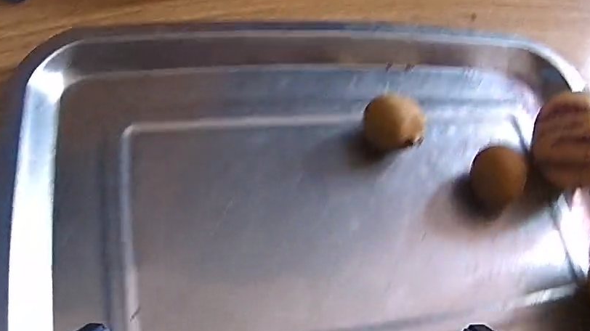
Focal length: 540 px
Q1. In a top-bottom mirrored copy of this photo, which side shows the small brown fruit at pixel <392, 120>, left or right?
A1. right

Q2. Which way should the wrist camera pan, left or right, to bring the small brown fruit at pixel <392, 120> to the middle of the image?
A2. right

